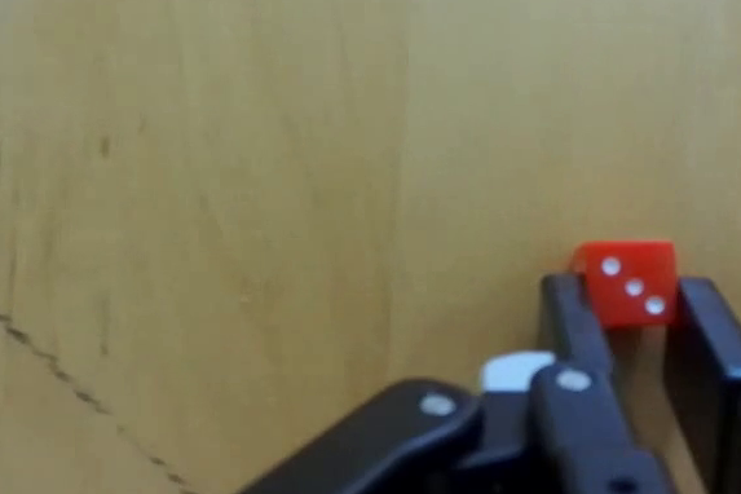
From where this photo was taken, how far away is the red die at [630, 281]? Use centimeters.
The red die at [630, 281] has a depth from the camera of 16.7 cm.
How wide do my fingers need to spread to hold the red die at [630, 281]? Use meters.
Measured across, the red die at [630, 281] comes to 0.016 m.
